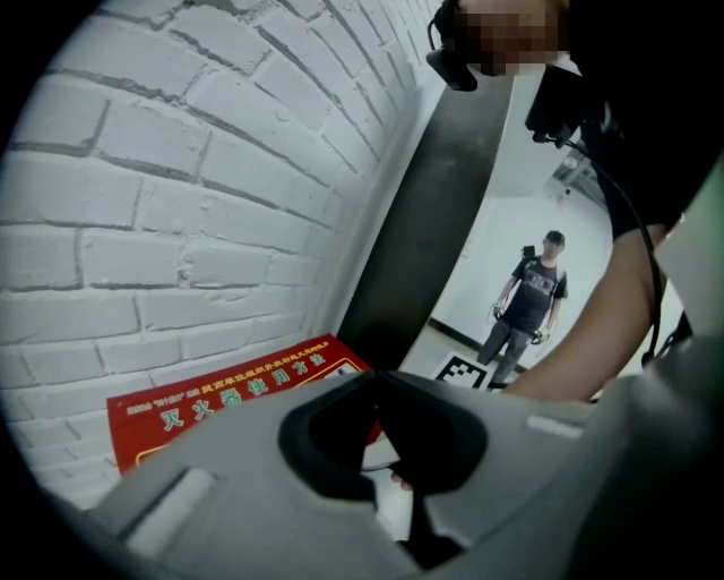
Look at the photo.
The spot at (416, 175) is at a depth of 0.370 m.
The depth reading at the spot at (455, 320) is 2.630 m.
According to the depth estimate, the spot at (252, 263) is 0.226 m from the camera.
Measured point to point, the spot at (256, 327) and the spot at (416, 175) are 0.494 m apart.
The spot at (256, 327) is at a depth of 0.281 m.
